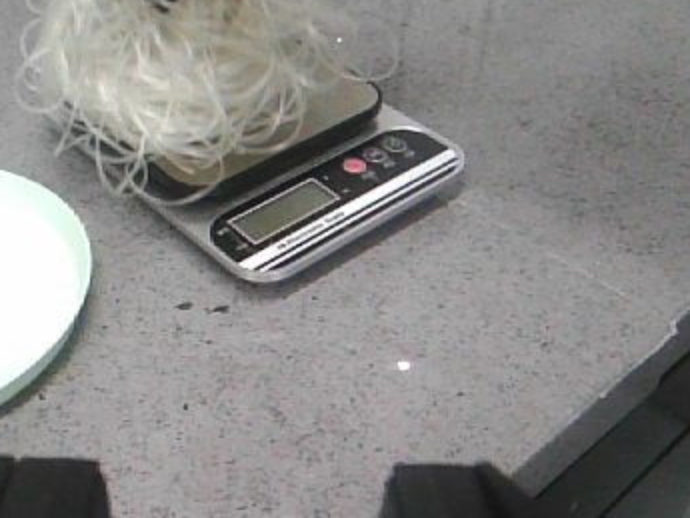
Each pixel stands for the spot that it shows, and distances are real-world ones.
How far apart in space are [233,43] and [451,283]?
0.503 ft

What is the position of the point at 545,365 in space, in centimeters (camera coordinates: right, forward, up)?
(8.5, 43.2, -4.6)

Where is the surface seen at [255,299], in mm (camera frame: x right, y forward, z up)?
(-42, 455, -19)

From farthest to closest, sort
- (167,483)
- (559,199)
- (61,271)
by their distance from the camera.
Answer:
1. (559,199)
2. (61,271)
3. (167,483)

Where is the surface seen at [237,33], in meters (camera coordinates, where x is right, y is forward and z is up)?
(-0.052, 0.468, 0.107)

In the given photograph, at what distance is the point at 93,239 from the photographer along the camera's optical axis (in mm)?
483

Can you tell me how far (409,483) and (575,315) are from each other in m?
0.358

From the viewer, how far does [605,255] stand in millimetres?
489

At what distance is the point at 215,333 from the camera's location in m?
0.437

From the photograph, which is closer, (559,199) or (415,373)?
(415,373)

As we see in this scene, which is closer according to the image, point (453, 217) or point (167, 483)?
point (167, 483)

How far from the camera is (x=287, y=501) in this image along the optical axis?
0.371 meters

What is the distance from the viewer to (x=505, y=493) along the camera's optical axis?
0.349ft

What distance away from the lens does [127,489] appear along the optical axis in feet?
1.216

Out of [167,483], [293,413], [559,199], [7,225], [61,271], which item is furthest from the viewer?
[559,199]

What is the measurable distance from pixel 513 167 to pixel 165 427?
0.251 m

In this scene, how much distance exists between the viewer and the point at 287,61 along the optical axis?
49.0cm

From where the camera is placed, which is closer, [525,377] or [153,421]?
[153,421]

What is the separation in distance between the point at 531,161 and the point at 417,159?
7.5cm

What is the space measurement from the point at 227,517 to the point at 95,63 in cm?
22.5

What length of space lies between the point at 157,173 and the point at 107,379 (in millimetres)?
112

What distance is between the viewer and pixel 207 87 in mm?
456

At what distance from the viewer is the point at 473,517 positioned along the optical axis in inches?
4.15
